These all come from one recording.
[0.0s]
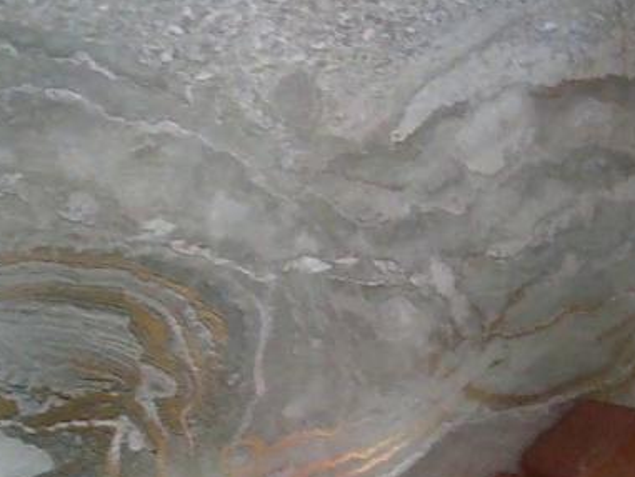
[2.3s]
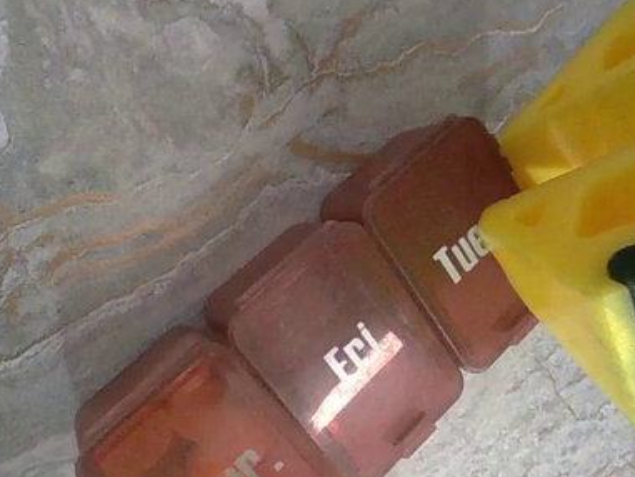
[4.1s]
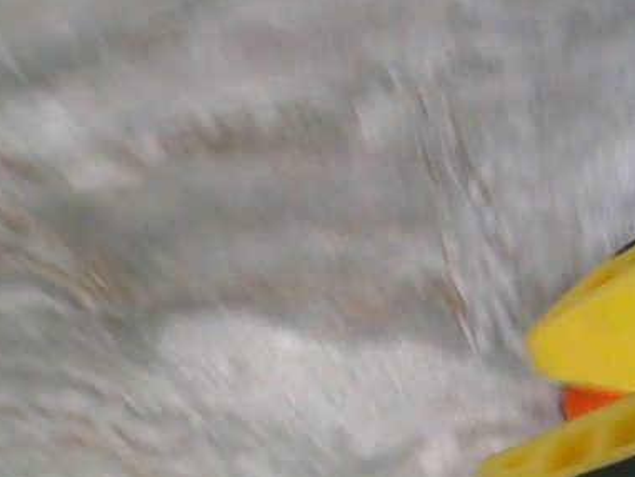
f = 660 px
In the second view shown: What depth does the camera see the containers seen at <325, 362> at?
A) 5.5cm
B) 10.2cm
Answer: B
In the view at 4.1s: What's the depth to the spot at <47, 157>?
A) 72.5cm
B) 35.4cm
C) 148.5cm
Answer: B
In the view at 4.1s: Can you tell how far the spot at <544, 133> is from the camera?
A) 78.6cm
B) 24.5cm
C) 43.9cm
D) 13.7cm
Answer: C
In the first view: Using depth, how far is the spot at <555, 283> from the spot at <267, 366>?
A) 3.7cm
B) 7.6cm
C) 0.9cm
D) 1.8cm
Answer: B
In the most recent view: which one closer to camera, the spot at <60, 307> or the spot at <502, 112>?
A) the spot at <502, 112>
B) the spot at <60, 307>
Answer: B
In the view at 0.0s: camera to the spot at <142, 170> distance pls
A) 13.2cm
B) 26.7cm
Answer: A
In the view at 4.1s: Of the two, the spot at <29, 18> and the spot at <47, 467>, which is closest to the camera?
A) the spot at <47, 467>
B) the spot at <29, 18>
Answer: A
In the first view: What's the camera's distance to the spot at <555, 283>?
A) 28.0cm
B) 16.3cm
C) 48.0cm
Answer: B
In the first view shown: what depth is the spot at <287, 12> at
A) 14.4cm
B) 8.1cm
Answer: A
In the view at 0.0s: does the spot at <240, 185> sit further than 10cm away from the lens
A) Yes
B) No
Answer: A
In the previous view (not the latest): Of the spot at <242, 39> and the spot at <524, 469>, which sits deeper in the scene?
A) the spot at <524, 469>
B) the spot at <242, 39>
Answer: A
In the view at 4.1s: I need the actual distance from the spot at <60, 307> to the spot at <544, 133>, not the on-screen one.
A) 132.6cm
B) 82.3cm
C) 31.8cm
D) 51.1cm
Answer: C
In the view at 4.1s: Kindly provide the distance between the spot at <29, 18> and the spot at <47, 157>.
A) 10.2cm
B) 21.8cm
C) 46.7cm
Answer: A
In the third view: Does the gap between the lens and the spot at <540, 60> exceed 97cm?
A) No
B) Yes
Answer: A
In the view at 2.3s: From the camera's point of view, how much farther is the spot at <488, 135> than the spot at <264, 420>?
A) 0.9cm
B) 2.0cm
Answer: B
